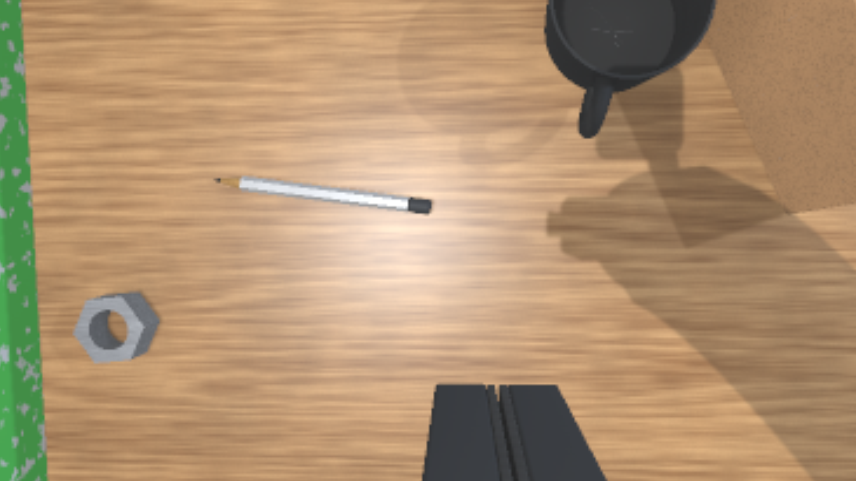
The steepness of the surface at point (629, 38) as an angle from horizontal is 0°.
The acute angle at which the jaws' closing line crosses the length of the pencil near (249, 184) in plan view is 7°.
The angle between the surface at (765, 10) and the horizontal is 68°.
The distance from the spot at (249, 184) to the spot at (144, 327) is 10.6 centimetres.
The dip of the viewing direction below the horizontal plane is 83°.
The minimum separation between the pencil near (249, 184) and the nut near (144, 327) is 8.6 centimetres.
